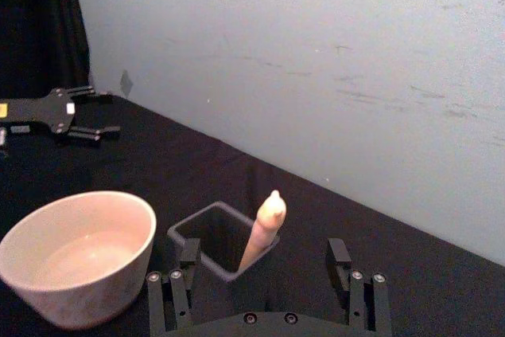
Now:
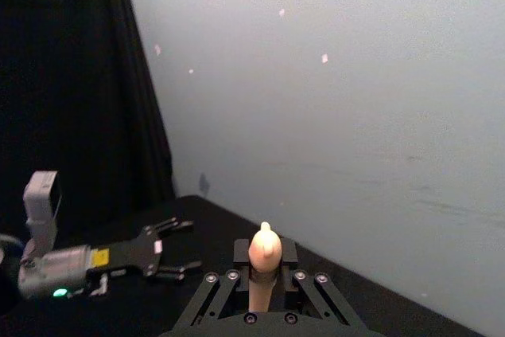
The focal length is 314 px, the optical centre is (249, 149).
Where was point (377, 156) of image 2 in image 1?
[308, 46]
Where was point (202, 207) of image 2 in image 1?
[122, 106]
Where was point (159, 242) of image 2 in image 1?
[72, 105]
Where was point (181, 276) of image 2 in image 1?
[97, 137]
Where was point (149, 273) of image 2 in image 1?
[58, 131]
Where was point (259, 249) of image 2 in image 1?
moved
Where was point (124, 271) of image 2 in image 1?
[28, 127]
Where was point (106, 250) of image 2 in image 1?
[5, 104]
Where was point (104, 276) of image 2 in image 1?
[2, 129]
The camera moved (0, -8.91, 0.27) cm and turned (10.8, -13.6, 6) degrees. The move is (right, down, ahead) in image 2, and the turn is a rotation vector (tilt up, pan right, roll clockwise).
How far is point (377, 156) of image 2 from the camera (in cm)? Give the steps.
Same point in image 1: (308, 46)
Lens distortion: small
With the camera's turn undone = (308, 46) rotated by (-10.8, 13.6, -6) degrees = (377, 94)
Disparity in y = 94 - 156 = -62 px
Pixels from centre = 94 - 149 = -55 px
Depth = (focal length · move down - pixels from centre · move ahead) / disparity = (314 · (-8.91) - (-55) · 0.27) / (-62) = (-2797.74 - (-14.85)) / (-62) = -2782.89 / (-62) = 44.9 cm
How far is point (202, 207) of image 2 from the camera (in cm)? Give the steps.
Same point in image 1: (122, 106)
Lens distortion: small
With the camera's turn undone = (122, 106) rotated by (-10.8, 13.6, -6) degrees = (202, 175)
Disparity in y = 175 - 207 = -32 px
Pixels from centre = 175 - 149 = 26 px
Depth = (focal length · move down - pixels from centre · move ahead) / disparity = (314 · (-8.91) - 26 · 0.27) / (-32) = (-2797.74 - 7.02) / (-32) = -2804.76 / (-32) = 87.6 cm
